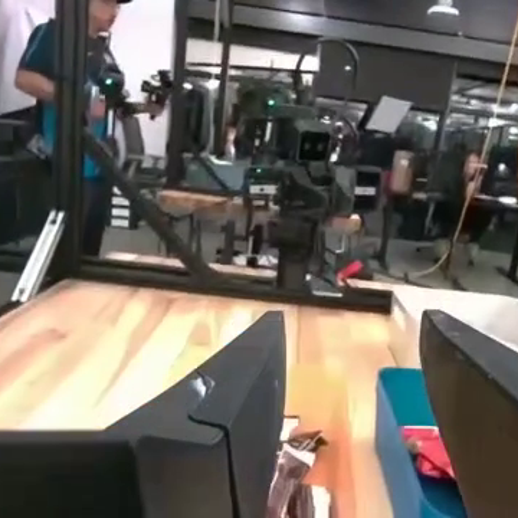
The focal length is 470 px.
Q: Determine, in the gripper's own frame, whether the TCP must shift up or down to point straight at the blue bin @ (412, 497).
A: down
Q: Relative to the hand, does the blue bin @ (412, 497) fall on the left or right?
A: right
